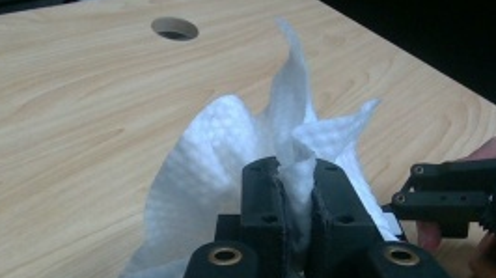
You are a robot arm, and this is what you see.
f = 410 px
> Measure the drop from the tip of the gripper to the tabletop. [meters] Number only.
0.132
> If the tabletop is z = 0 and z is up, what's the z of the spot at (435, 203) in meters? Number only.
0.068
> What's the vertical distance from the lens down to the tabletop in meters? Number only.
0.215
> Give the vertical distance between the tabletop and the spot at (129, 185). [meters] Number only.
0.000
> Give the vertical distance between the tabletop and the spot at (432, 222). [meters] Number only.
0.053
